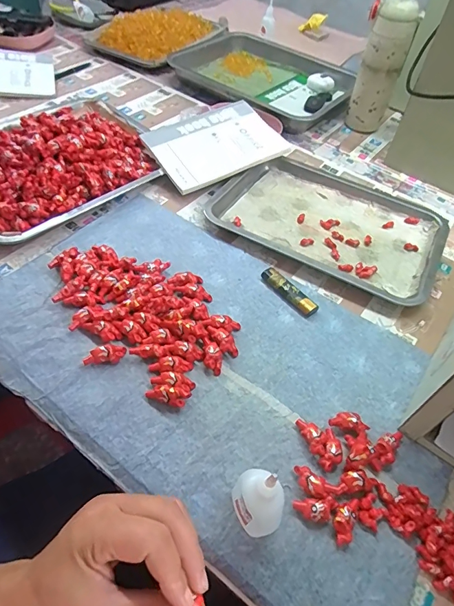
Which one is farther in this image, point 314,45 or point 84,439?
point 314,45

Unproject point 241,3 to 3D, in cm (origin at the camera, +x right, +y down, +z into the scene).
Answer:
(4.2, -88.1, 117.5)

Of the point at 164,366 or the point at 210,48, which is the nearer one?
the point at 164,366

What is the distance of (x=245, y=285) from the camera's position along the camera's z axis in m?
0.49

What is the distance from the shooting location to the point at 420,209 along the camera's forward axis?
23.82 inches

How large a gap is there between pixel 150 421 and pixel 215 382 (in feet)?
0.24

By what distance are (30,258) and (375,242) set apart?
1.506 ft

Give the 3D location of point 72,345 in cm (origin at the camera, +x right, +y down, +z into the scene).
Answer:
(-16.3, 4.5, 42.2)

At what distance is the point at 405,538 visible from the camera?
0.33 meters

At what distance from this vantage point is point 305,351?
43.8cm

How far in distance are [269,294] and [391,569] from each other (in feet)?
0.95

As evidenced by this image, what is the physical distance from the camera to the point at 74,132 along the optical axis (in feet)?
1.89

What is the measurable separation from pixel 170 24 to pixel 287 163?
0.55m

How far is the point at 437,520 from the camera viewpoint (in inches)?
13.17

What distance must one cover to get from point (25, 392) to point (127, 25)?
85.4 cm

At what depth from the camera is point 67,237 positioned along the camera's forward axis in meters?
0.52

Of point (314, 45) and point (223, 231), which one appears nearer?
point (223, 231)

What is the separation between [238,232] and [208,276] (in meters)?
0.08

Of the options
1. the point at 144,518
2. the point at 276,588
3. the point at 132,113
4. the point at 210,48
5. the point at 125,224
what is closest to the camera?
the point at 144,518

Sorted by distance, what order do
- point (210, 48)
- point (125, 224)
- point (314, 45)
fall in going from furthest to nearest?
point (314, 45)
point (210, 48)
point (125, 224)

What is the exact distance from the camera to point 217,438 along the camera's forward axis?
0.37m

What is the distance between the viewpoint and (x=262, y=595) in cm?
30.0

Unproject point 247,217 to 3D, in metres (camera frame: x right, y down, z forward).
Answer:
(0.030, -0.124, 0.576)
